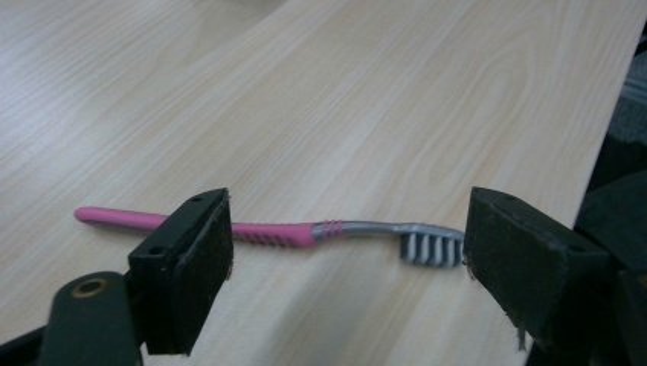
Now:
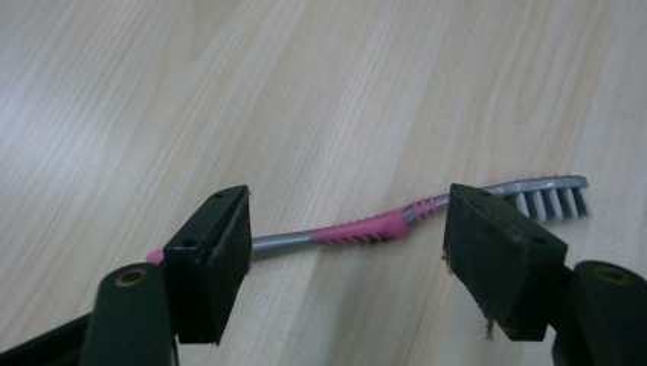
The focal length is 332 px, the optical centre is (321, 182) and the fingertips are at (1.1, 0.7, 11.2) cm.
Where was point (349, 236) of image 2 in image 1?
[260, 234]
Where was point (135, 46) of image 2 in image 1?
[140, 41]
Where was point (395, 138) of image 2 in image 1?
[330, 168]
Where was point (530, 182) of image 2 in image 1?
[423, 226]
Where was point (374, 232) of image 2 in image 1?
[283, 237]
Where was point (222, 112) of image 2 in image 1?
[193, 111]
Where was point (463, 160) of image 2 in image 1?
[379, 200]
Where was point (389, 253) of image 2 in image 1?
[293, 260]
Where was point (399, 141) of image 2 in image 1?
[332, 171]
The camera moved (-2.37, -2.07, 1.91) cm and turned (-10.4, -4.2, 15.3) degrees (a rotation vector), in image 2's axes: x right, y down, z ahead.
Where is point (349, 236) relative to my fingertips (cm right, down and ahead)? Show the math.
Same point in image 1: (260, 234)
Lens distortion: small
Corrected for the turn = (260, 234) rotated by (10.4, 4.2, -15.3) degrees = (293, 184)
Disparity in x = 293 - 349 = -56 px
Pixels from centre = 293 - 321 = -28 px
Depth = (focal length * move right - pixels from centre * move ahead) / disparity = (332 * (-2.37) - (-28) * 1.91) / (-56) = (-786.84 - (-53.48)) / (-56) = -733.36 / (-56) = 13.1 cm
Right of the camera = (x - centre x) * depth / focal length = (349 - 321) * 13.1 / 332 = 1.1 cm
Down from the camera = (y - centre y) * depth / focal length = (236 - 182) * 13.1 / 332 = 2.1 cm
Offset = (right, down, depth) - fingertips = (1.1, 2.1, 13.1) - (1.1, 0.7, 11.2) = (0.0, 1.4, 1.9) cm
Between the fingers? no
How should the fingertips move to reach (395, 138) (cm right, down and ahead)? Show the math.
Same point in image 1: (330, 168)
Lens distortion: small
Corrected for the turn = (330, 168) rotated by (10.4, 4.2, -15.3) degrees = (342, 102)
Disparity in x = 342 - 395 = -53 px
Pixels from centre = 342 - 321 = 21 px
Depth = (focal length * move right - pixels from centre * move ahead) / disparity = (332 * (-2.37) - 21 * 1.91) / (-53) = (-786.84 - 40.11) / (-53) = -826.95 / (-53) = 15.6 cm
Right of the camera = (x - centre x) * depth / focal length = (395 - 321) * 15.6 / 332 = 3.5 cm
Down from the camera = (y - centre y) * depth / focal length = (138 - 182) * 15.6 / 332 = -2.1 cm
Offset = (right, down, depth) - fingertips = (3.5, -2.1, 15.6) - (1.1, 0.7, 11.2) = (2.4, -2.8, 4.4) cm
Between the fingers? no
